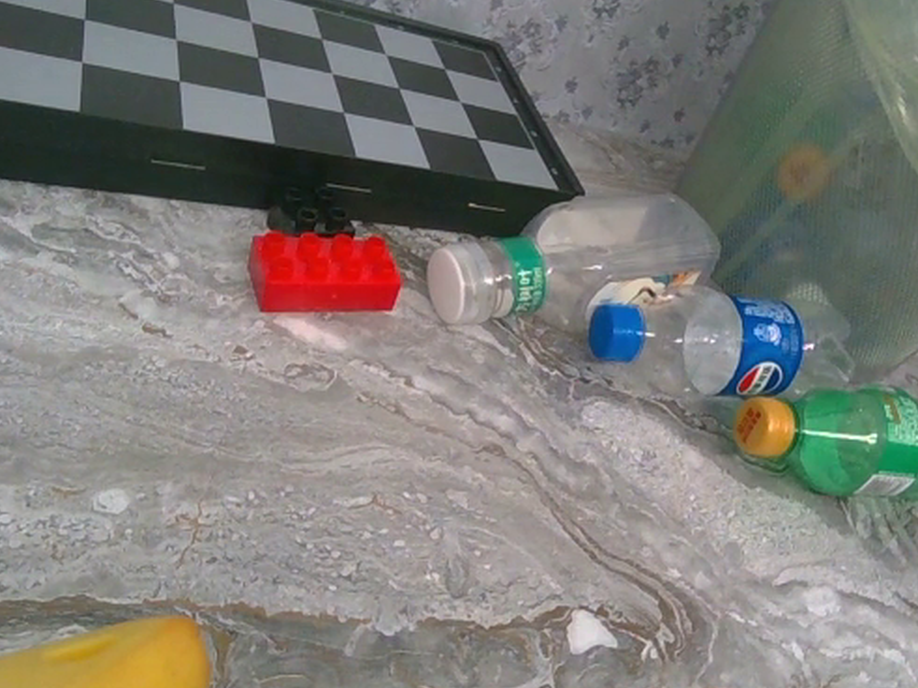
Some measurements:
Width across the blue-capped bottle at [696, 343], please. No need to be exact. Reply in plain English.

The span of the blue-capped bottle at [696, 343] from edge to edge is 5 cm.

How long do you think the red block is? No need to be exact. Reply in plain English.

Lengthwise, the red block comes in at around 7 cm.

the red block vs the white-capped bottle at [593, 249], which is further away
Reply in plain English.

Depth comparison of the red block and the white-capped bottle at [593, 249]: the farther is the white-capped bottle.

